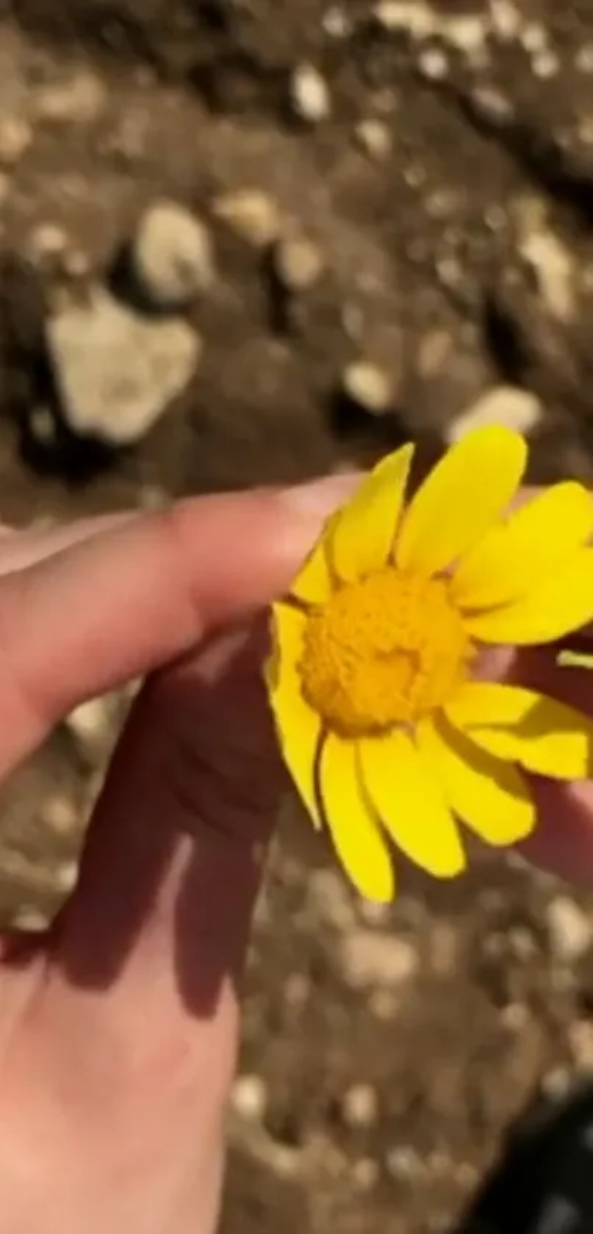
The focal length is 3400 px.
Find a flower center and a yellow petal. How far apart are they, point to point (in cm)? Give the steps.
Flower center: pixel (383, 653), depth ~ 29.8 cm
Yellow petal: pixel (293, 707), depth ~ 29.3 cm
Offset in the image plane ~ 0.9 cm
Depth offset = 29.8 - 29.3 = 0.5 cm
Distance = sqrt(offset in the image plane**2 + depth offset**2) = sqrt(0.9**2 + 0.5**2) = 1.0 cm
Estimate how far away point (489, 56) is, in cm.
38.8
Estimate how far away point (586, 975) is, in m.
0.400
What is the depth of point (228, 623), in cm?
31.2
